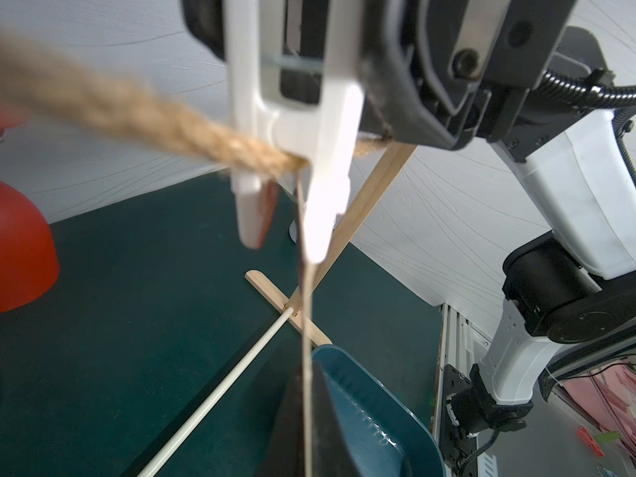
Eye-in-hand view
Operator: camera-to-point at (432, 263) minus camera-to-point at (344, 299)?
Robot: 152 mm
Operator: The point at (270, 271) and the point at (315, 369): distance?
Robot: 501 mm
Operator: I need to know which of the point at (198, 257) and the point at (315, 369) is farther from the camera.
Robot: the point at (198, 257)
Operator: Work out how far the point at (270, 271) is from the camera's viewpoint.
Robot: 581 mm
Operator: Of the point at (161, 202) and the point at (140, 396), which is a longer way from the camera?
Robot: the point at (161, 202)
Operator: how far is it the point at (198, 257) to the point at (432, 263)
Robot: 619 mm
